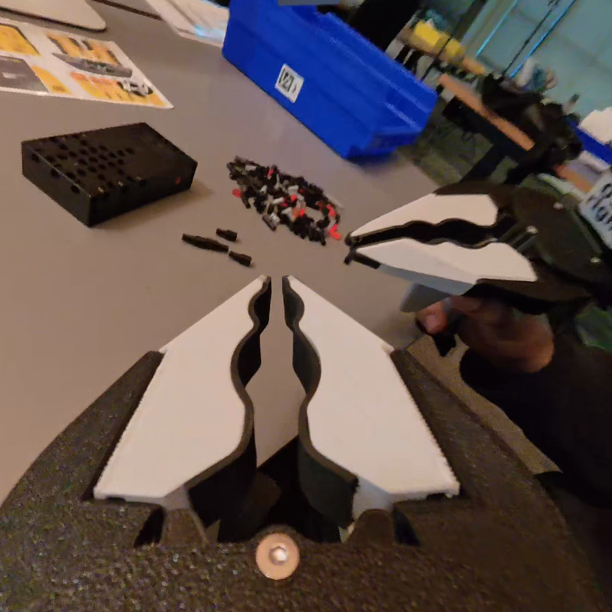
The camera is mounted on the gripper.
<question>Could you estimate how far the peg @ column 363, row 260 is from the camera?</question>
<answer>7.8 inches.</answer>
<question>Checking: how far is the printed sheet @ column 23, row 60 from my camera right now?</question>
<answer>12.4 inches.</answer>
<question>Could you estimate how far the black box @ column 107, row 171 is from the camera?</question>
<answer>9.3 inches.</answer>
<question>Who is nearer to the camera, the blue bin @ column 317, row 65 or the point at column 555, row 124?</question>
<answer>The blue bin @ column 317, row 65.</answer>
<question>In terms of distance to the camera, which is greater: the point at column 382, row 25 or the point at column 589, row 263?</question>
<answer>The point at column 382, row 25.</answer>
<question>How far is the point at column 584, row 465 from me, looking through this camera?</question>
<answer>12.1 inches.</answer>
